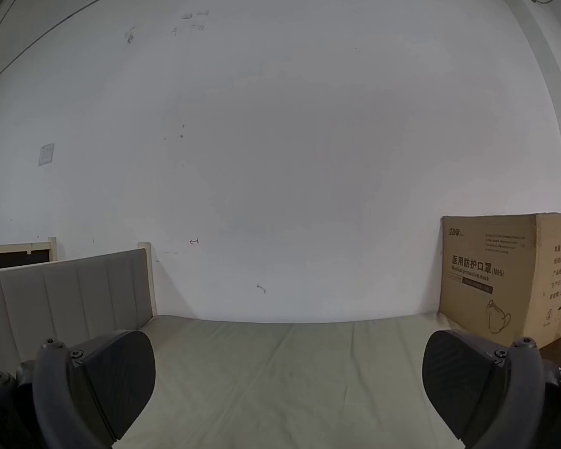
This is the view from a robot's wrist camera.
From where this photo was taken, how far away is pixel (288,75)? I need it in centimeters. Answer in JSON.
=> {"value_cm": 111.2}
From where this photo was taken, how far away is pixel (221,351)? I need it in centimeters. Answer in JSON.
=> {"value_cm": 82.4}
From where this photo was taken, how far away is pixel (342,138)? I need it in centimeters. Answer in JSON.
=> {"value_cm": 109.9}
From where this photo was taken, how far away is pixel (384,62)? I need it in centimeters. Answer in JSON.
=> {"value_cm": 107.1}
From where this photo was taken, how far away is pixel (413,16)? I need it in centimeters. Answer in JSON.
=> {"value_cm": 103.5}
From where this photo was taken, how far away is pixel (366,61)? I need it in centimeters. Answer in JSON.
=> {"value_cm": 107.9}
